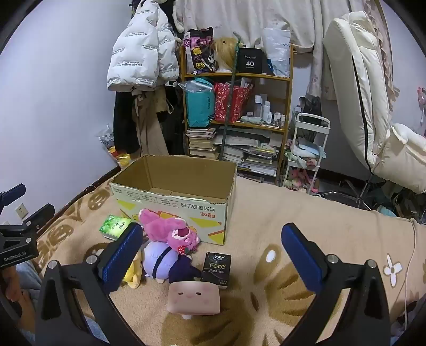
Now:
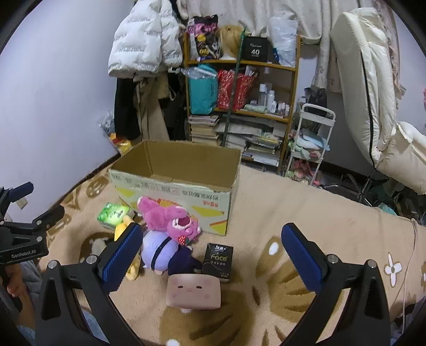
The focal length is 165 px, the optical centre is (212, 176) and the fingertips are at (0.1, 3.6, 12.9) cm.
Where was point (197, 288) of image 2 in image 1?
[197, 294]
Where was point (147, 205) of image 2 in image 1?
[148, 217]
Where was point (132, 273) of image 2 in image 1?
[134, 281]
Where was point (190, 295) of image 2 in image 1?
[190, 301]
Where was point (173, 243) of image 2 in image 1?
[174, 253]
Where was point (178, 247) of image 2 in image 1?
[178, 256]
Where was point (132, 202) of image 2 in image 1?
[133, 214]
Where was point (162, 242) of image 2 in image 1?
[163, 252]
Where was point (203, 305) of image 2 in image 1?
[203, 310]
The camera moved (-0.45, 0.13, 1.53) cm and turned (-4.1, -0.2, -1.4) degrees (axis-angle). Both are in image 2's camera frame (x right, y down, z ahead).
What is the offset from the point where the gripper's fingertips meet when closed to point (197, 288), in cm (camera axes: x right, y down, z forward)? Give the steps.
Same point in image 1: (197, 294)
Lens distortion: too large to triangulate
Depth ≈ 18.5 cm
Right of the camera ≈ -2.0 cm
Down from the camera ≈ 15.2 cm
Offset = (right, down, depth) - fingertips = (-2.0, 15.2, 18.5) - (0.1, 3.6, 12.9) = (-2.1, 11.6, 5.6) cm
Between the fingers? no
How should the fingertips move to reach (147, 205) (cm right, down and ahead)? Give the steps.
Same point in image 1: (148, 217)
Lens distortion: small
With the camera's turn undone = (148, 217) rotated by (4.1, 0.2, 1.4) degrees = (149, 203)
Disparity in x = 149 - 147 = 2 px, too small to triangulate
Depth ≈ 26.8 cm
Right of the camera ≈ -11.2 cm
Down from the camera ≈ 5.0 cm
Offset = (right, down, depth) - fingertips = (-11.2, 5.0, 26.8) - (0.1, 3.6, 12.9) = (-11.3, 1.4, 13.9) cm
Between the fingers? no
